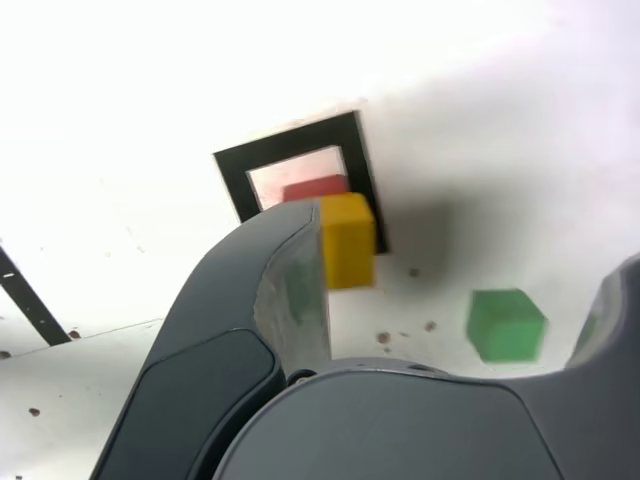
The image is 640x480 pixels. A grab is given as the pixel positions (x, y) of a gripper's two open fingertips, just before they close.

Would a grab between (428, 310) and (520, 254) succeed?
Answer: No

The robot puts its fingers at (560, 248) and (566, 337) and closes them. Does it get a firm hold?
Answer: No

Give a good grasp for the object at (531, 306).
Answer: [[456, 345], [545, 293]]

